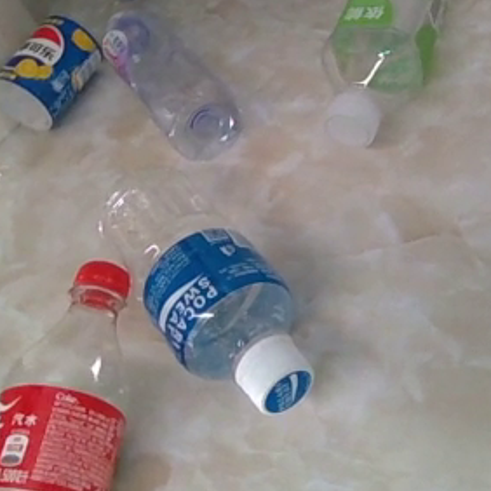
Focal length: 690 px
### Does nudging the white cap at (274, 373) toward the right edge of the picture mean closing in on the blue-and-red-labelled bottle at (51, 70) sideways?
No.

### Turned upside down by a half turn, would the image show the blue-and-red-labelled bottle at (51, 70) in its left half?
No.

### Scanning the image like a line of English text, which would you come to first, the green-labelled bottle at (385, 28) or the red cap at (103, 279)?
The red cap.

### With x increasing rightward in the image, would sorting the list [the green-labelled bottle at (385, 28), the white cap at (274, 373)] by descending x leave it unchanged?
Yes.

